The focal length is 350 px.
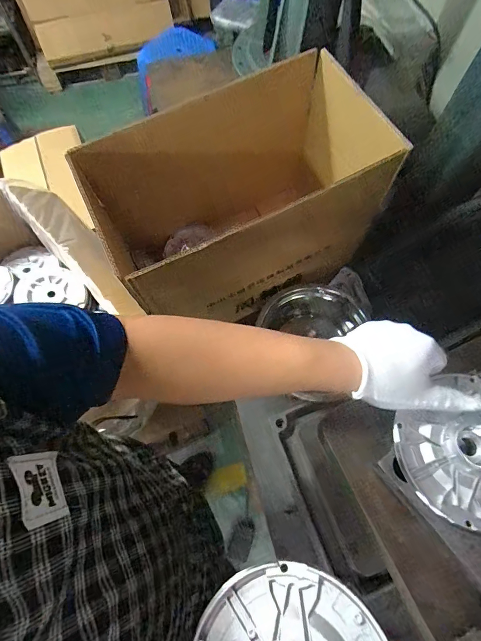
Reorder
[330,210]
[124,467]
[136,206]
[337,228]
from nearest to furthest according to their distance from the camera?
1. [124,467]
2. [330,210]
3. [337,228]
4. [136,206]

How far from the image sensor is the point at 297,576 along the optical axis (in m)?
0.253

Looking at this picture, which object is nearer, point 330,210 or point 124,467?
point 124,467

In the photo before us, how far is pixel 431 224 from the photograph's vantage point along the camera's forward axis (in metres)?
0.666

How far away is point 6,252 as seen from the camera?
820 mm

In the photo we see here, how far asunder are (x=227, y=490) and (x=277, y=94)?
3.738 feet

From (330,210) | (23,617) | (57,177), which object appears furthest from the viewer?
(57,177)

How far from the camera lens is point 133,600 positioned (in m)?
0.266

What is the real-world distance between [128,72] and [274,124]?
1750mm

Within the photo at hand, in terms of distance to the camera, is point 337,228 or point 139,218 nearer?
point 337,228

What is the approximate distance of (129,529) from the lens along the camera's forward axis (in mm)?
301

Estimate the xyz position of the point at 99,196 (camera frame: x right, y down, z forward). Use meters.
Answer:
(-0.261, -0.230, 0.646)

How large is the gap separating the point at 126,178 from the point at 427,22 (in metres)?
1.112

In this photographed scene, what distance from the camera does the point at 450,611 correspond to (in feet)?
1.020

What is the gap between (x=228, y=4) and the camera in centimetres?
171.4

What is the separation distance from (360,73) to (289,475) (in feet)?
2.703

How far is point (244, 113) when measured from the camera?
0.627 meters

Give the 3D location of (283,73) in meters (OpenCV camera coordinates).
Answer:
(0.070, -0.408, 0.575)

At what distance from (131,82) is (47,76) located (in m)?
0.451

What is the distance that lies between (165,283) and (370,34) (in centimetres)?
117.4

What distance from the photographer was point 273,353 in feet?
1.036

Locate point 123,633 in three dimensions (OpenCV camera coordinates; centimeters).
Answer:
(-8.3, 22.3, 24.8)

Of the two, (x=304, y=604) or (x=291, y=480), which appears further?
(x=291, y=480)
